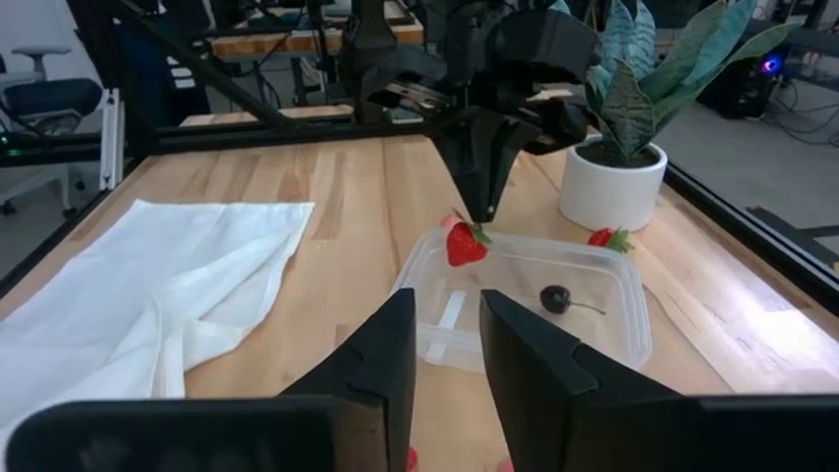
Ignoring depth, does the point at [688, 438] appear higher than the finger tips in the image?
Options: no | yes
no

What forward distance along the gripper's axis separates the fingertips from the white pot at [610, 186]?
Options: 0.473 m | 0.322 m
0.322 m

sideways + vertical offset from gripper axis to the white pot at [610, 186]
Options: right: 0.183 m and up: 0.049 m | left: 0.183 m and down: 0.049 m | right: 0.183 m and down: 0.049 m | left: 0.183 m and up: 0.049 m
right: 0.183 m and down: 0.049 m

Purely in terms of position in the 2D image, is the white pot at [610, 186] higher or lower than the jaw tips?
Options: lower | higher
higher

